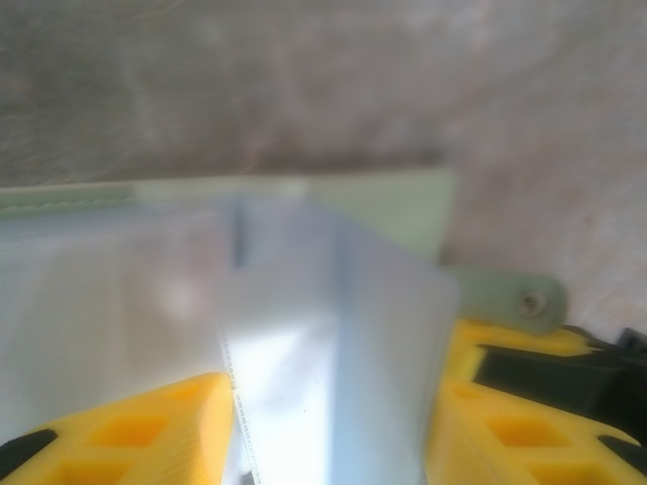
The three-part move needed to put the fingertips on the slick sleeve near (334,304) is 0.003 metres to the right, 0.012 metres up and 0.017 metres forward.
